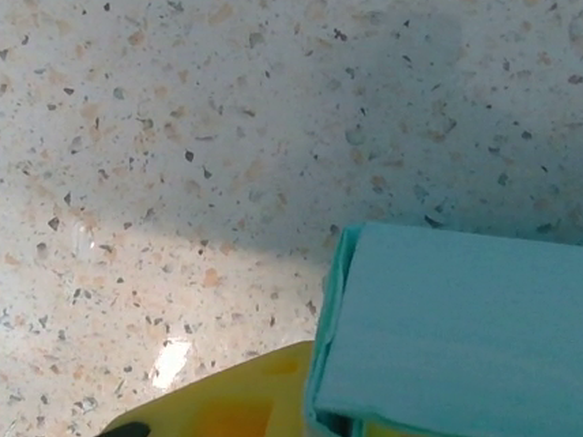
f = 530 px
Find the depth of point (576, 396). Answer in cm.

6.0 centimeters

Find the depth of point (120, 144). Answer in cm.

11.8 centimeters

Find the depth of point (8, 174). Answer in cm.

12.4 centimeters

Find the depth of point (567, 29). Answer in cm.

9.6 centimeters

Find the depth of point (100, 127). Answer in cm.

11.8 centimeters

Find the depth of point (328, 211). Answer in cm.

11.4 centimeters

